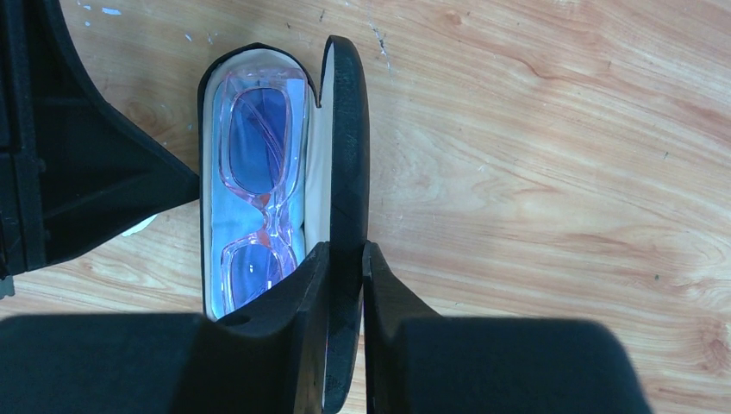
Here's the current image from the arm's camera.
camera proximity the spot at (216, 25) vs the spot at (445, 219) ... spot at (216, 25)
Euclidean distance the spot at (664, 190) to the spot at (715, 241) (mm) ... 56
nearer to lens (the spot at (105, 42) / the spot at (715, 241)) ... spot at (105, 42)
the spot at (664, 190) observed depth (mm) ... 234
depth at the spot at (98, 295) (mm) ... 211
distance camera to the spot at (645, 22) (mm) ... 212
